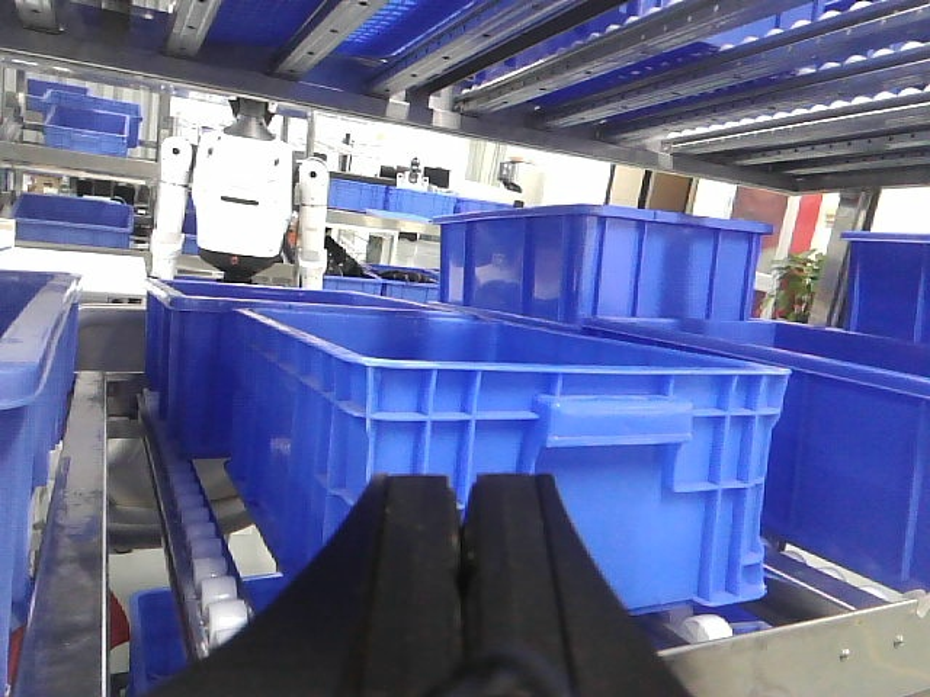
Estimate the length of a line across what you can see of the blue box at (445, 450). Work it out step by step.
Physical size ~ 43.8 cm
Opposite edges: (235, 428), (762, 484)
Apparent size = sqrt((762 - 235)**2 + (484 - 428)**2) = 530 px
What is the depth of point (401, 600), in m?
0.085
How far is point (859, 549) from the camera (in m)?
0.591
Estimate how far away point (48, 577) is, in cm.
41.0
